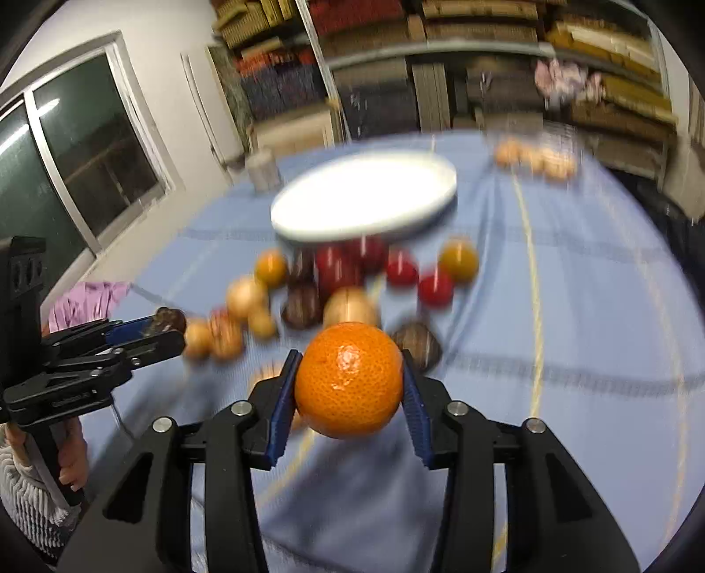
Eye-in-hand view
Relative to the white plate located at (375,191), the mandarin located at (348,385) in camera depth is closer.
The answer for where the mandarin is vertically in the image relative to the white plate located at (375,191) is down.
